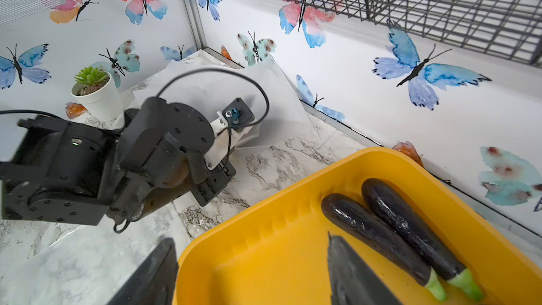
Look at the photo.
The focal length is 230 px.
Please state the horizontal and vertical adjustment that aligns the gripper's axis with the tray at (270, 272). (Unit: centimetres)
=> 3.3 centimeters right and 23.1 centimeters down to line up with the tray at (270, 272).
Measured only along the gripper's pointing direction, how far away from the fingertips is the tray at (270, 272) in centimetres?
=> Close to 13.7 centimeters.
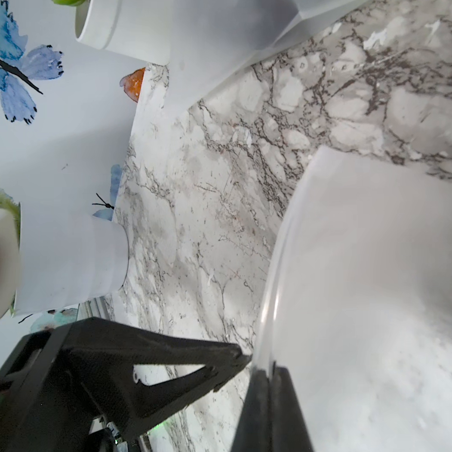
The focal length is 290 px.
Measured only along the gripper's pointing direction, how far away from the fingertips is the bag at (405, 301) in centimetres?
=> Close to 4.1 centimeters.
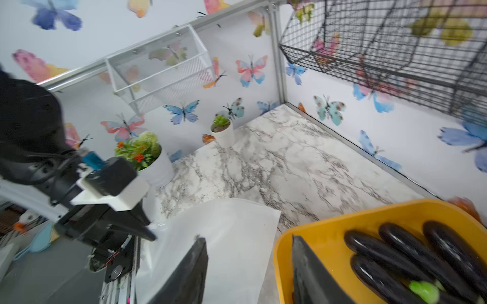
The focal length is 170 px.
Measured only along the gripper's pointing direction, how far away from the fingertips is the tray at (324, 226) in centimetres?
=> Close to 18.9 centimeters.
